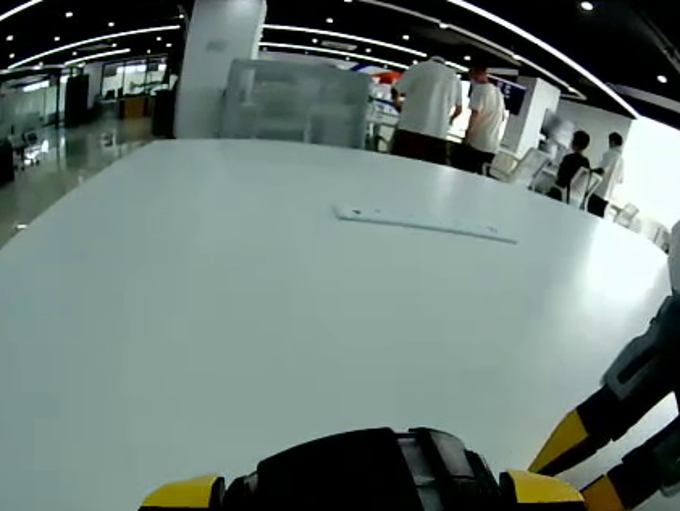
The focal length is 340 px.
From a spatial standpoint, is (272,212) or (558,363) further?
(272,212)

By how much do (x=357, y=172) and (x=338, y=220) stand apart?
0.319 metres

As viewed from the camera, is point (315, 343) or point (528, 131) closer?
point (315, 343)

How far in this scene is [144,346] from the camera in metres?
0.191

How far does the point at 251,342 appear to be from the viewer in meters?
0.214

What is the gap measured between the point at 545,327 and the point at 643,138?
21.292ft

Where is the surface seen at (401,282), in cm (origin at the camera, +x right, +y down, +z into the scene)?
(5.7, 2.5, 31.7)

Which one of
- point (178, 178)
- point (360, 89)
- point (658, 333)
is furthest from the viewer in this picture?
point (360, 89)

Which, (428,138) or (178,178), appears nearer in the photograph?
(178,178)

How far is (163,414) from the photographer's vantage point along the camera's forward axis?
15.1 cm

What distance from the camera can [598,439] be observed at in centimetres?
11.9

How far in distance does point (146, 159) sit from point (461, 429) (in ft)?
2.446

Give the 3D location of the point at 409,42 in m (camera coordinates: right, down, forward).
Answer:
(1.161, -4.115, 5.556)

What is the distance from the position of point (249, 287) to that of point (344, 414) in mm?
138

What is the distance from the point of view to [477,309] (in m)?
0.297

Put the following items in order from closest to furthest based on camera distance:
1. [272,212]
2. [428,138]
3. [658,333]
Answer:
[658,333] → [272,212] → [428,138]

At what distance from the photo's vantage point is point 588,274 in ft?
1.536

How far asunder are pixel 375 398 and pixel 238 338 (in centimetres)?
9.7

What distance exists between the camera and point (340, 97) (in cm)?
104.5

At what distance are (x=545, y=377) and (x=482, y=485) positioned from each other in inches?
7.70

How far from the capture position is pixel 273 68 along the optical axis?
3.248 feet

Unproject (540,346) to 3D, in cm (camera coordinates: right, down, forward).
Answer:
(17.7, 7.6, 25.8)

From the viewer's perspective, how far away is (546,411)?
0.619 feet
